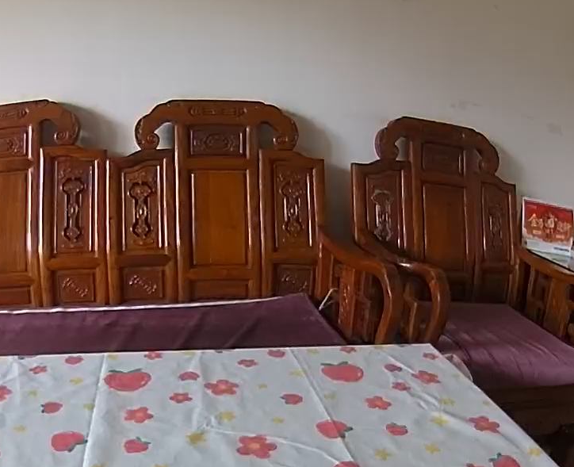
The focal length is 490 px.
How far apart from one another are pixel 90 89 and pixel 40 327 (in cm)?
79.1

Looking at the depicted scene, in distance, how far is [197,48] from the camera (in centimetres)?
153.0

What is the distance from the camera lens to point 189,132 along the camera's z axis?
152.8 centimetres

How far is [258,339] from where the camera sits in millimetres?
1216

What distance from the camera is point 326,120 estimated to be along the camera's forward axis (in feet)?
5.456

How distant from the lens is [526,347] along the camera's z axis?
4.155 ft

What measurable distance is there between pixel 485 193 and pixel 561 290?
466mm

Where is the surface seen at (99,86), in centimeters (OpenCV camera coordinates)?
(-58.3, -50.8, 147.6)

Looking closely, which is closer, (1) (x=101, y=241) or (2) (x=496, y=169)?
(1) (x=101, y=241)

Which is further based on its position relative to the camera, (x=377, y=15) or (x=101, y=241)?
(x=377, y=15)

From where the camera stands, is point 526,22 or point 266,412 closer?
point 266,412

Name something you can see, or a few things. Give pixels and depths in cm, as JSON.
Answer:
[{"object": "strawberry-print tablecloth", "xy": [290, 449], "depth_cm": 60.5}, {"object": "armchair", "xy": [472, 259], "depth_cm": 173.1}, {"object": "carved wooden sofa", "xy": [68, 243], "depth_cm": 142.4}]

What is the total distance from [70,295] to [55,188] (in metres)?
0.350

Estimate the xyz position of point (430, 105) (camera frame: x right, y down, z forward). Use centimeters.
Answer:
(53.9, -49.4, 173.7)

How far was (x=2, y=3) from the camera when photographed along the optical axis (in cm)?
134.3

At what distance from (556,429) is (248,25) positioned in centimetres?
157.5

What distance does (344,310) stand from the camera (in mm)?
1358

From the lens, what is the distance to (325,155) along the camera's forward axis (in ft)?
5.516
